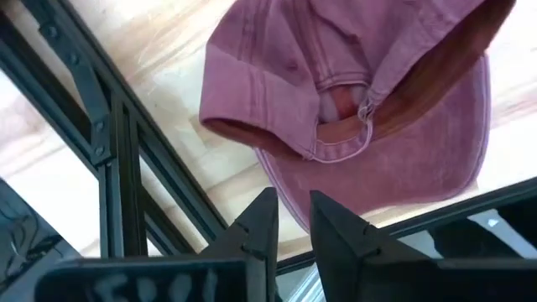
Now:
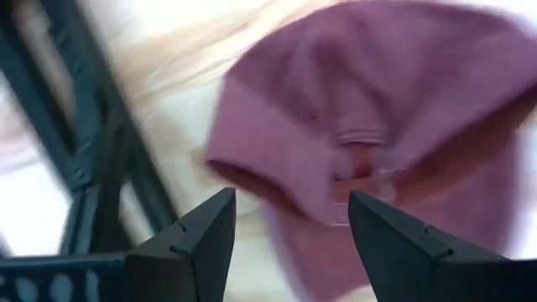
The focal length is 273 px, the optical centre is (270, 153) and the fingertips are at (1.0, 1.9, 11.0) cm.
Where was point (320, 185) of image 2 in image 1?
[308, 129]
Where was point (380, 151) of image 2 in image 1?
[360, 91]
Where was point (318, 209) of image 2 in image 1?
[308, 149]
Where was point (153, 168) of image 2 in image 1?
[161, 138]
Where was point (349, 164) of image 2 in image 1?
[333, 106]
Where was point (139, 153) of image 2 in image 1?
[146, 126]
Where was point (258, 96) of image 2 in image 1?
[239, 57]
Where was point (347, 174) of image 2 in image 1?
[333, 115]
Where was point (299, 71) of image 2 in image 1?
[273, 27]
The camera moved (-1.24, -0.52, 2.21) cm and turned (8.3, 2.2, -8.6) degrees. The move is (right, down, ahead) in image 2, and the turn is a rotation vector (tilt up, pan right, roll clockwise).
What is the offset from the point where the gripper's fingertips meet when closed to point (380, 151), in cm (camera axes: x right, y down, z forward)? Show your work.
In image 1: (360, 91)
Lens distortion: small
Without the rotation = (360, 91) rotated by (-8.3, -2.2, 8.6) degrees = (352, 145)
Shift in x = 352 - 380 = -28 px
Pixels from centre = 352 - 270 = 82 px
Depth = (focal length * move right - pixels from centre * move ahead) / shift = (273 * (-1.24) - 82 * 2.21) / (-28) = (-338.52 - 181.22) / (-28) = -519.74 / (-28) = 18.6 cm
Right of the camera = (x - centre x) * depth / focal length = (380 - 270) * 18.6 / 273 = 7.5 cm
Down from the camera = (y - centre y) * depth / focal length = (151 - 153) * 18.6 / 273 = -0.1 cm
Offset = (right, down, depth) - fingertips = (7.5, -0.1, 18.6) - (1.0, 1.9, 11.0) = (6.5, -2.0, 7.6) cm
Between the fingers? no
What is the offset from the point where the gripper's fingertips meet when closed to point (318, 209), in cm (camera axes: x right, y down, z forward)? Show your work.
In image 1: (308, 149)
Lens distortion: small
Without the rotation = (308, 149) rotated by (-8.3, -2.2, 8.6) degrees = (295, 194)
Shift in x = 295 - 318 = -23 px
Pixels from centre = 295 - 270 = 25 px
Depth = (focal length * move right - pixels from centre * move ahead) / shift = (273 * (-1.24) - 25 * 2.21) / (-23) = (-338.52 - 55.25) / (-23) = -393.77 / (-23) = 17.1 cm
Right of the camera = (x - centre x) * depth / focal length = (318 - 270) * 17.1 / 273 = 3.0 cm
Down from the camera = (y - centre y) * depth / focal length = (209 - 153) * 17.1 / 273 = 3.5 cm
Offset = (right, down, depth) - fingertips = (3.0, 3.5, 17.1) - (1.0, 1.9, 11.0) = (2.0, 1.6, 6.1) cm
Between the fingers? no
